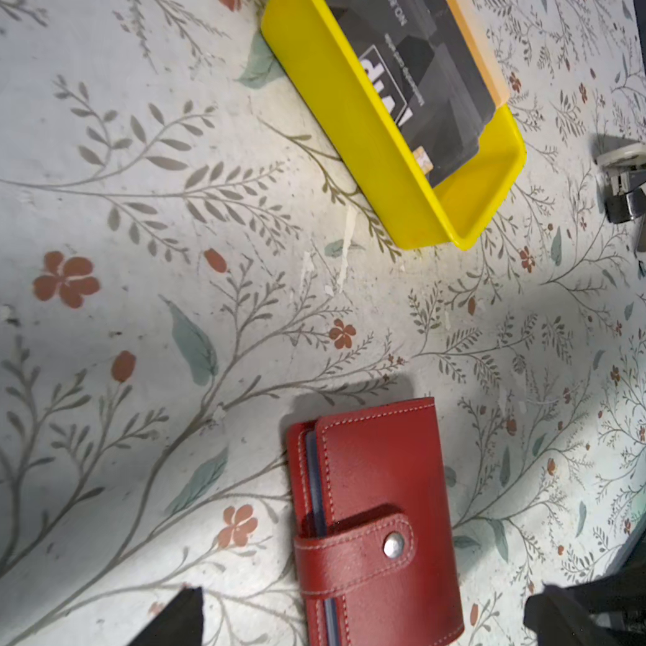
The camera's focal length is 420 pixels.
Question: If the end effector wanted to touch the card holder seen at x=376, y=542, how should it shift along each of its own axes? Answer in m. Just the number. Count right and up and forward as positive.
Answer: +0.004, -0.042, +0.057

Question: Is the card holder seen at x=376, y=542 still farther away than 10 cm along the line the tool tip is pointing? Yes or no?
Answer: No

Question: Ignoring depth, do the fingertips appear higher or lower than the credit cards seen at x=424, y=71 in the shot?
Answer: Lower

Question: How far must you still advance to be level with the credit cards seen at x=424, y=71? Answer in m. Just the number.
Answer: 0.149

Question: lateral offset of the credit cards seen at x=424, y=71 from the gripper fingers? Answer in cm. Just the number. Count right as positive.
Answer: +2.5

